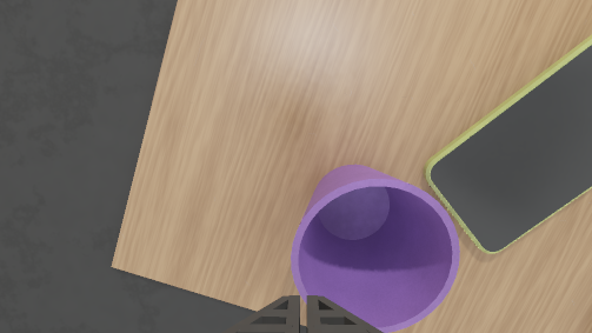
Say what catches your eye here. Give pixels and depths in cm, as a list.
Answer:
- phone [564,130]: 21.4 cm
- cup [376,247]: 21.9 cm

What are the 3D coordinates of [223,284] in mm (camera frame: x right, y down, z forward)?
(-45, 73, 245)

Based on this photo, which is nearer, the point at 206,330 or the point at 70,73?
the point at 70,73

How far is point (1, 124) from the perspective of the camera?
229 millimetres

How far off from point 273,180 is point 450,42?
0.121 m

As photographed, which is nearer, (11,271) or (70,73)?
(70,73)

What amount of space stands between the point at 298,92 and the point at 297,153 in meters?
0.034

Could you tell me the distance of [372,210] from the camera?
0.229 metres

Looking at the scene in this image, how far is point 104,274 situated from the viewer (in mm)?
248

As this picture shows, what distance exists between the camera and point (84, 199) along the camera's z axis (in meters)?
0.238

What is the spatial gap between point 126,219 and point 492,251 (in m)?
0.215

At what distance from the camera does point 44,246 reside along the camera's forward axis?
0.245m

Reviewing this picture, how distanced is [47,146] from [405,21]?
0.690ft

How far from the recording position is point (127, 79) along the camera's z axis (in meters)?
0.223

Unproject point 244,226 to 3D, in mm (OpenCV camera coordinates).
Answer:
(-31, 36, 237)

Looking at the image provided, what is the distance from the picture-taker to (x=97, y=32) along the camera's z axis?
8.59 inches

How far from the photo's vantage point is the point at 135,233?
9.41 inches
